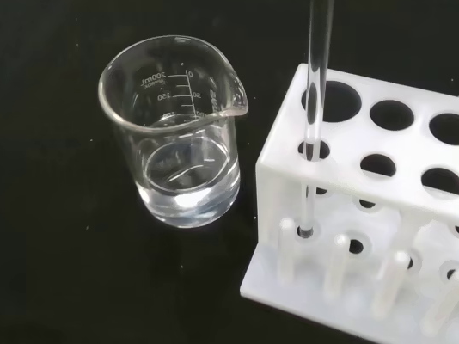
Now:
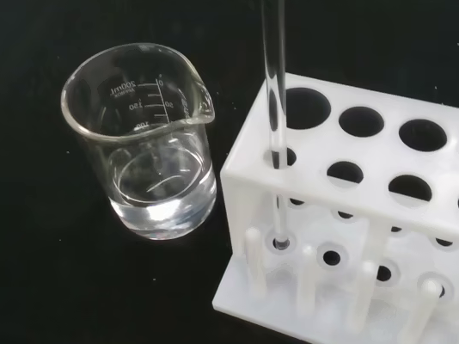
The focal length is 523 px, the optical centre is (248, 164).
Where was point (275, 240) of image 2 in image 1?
[299, 229]
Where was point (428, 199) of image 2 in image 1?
[458, 192]
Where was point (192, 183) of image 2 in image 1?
[220, 173]
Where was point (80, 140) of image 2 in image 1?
[116, 129]
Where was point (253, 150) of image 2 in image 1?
[288, 143]
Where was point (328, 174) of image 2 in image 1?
[362, 166]
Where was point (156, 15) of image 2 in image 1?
[173, 4]
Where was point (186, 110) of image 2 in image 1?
[214, 101]
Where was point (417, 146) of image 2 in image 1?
[446, 140]
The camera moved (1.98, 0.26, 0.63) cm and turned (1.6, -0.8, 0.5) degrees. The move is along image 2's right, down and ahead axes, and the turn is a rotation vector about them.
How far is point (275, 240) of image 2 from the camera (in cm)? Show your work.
Same point in image 1: (299, 229)
Lens distortion: small
With the camera's turn undone = (299, 229) rotated by (-1.6, 0.8, -0.5) degrees = (307, 244)
Disparity in x = 307 - 275 = 32 px
Pixels from centre = 307 - 248 = 59 px
Depth = (focal length · move right - pixels from centre · move ahead) / disparity = (523 · 1.98 - 59 · 0.63) / 32 = (1035.54 - 37.17) / 32 = 998.37 / 32 = 31.2 cm
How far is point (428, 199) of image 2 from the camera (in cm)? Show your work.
Same point in image 1: (458, 192)
Lens distortion: small
With the camera's turn undone = (458, 192) rotated by (-1.6, 0.8, -0.5) degrees = (467, 205)
Disparity in x = 467 - 428 = 39 px
Pixels from centre = 467 - 248 = 219 px
Depth = (focal length · move right - pixels from centre · move ahead) / disparity = (523 · 1.98 - 219 · 0.63) / 39 = (1035.54 - 137.97) / 39 = 897.57 / 39 = 23.0 cm
